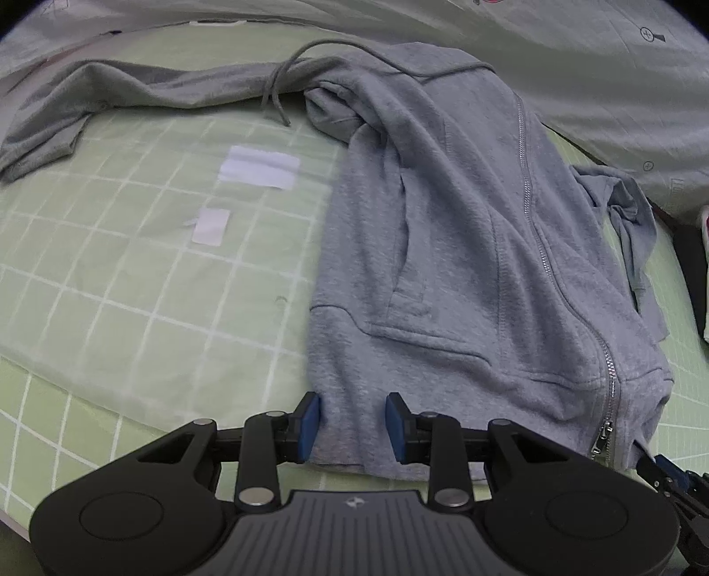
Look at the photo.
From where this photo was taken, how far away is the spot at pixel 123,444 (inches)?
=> Depth: 5.5 in.
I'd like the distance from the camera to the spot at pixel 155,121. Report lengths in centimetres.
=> Roughly 22.7 cm from the viewpoint.
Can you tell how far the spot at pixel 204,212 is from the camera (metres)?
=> About 0.204 m from the camera.
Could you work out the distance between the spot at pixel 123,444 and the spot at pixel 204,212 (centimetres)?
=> approx 15.1 cm
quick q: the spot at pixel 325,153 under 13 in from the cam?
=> Yes.
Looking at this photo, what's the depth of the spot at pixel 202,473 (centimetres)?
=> Estimated at 7.4 cm.
